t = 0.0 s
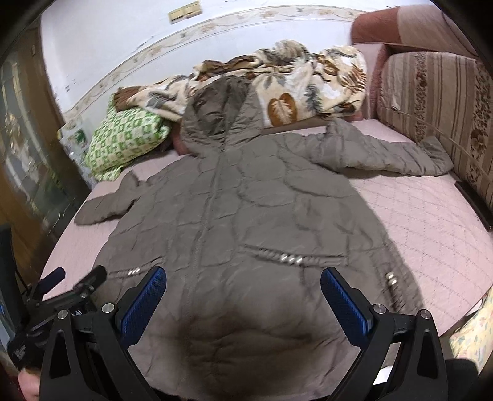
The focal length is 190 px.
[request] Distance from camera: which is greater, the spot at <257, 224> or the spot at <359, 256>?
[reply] The spot at <257, 224>
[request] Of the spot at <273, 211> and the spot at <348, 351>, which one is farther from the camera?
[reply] The spot at <273, 211>
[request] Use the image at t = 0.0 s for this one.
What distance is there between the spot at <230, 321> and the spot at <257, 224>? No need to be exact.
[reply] Approx. 16 cm
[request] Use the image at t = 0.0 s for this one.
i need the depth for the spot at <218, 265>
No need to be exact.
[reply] Approx. 26 cm
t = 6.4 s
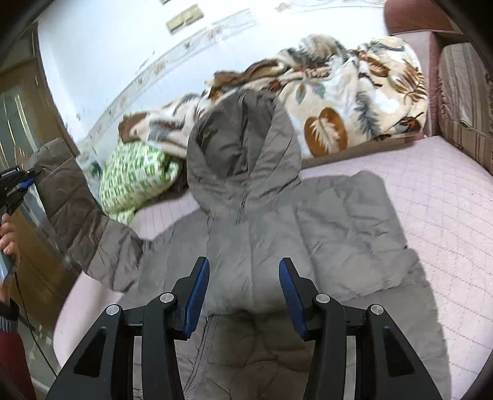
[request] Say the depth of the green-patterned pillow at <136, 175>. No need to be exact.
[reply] Approx. 54 cm
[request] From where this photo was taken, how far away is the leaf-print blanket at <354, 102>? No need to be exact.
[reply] Approx. 33 cm
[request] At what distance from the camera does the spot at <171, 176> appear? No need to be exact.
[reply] Approx. 54 cm
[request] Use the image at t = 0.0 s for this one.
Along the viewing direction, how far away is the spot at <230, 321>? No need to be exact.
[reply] Approx. 19 cm
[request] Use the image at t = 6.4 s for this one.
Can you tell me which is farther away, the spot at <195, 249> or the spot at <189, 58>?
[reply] The spot at <189, 58>
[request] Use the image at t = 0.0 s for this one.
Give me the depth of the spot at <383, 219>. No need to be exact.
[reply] Approx. 26 cm
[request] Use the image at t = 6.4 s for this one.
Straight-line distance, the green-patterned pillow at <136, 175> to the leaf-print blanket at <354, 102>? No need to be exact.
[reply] Approx. 66 cm
